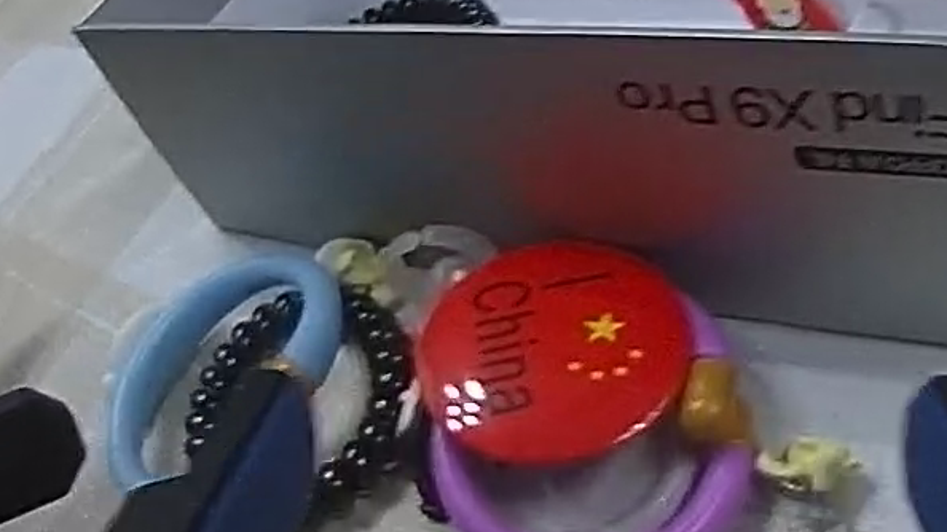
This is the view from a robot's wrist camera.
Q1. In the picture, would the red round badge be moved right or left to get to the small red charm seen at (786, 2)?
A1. right

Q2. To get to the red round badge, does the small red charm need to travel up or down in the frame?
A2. down

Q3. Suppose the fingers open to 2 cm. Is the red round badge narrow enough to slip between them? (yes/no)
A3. no

